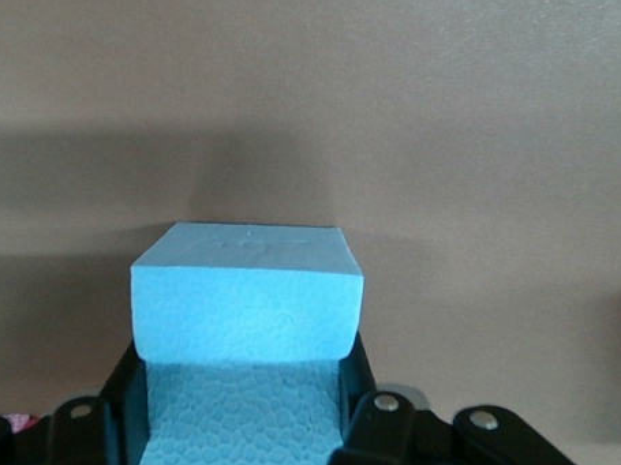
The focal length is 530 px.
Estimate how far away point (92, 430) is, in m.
0.11
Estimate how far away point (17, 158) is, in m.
0.20
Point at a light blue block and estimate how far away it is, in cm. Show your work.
Pixel: (225, 292)
Edge pixels: (133, 293), (362, 293)
Size in pixels = 362 - 133 = 229 px
Actual size ≈ 5.8 cm
Depth = focal length * actual size / size in pixels = 530 * 5.8 / 229 = 13.4 cm
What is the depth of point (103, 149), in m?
0.19
